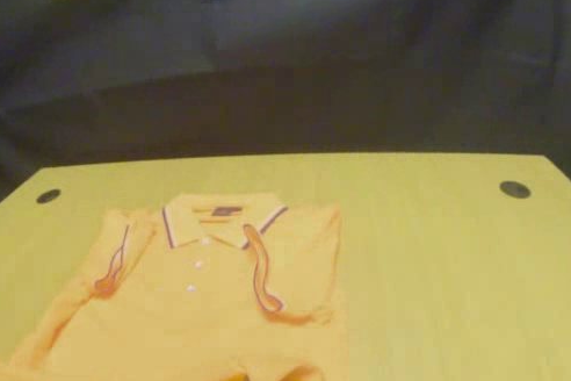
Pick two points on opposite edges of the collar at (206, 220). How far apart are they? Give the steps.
Physical size ≈ 15.6 cm
Edges: (164, 221), (274, 220)
Size in pixels = √((274 - 164)² + (221 - 220)²) = 110 px
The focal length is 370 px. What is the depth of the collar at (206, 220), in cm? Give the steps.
Distance from the camera = focal length × physical size / size in pixels = 370 × 15.6 / 110 = 52.5 cm
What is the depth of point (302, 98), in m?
0.63
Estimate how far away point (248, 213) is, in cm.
52.0
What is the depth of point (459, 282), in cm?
35.5
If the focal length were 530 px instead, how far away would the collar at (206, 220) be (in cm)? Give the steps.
Distance from the camera = focal length × physical size / size in pixels = 530 × 15.6 / 110 = 75.2 cm
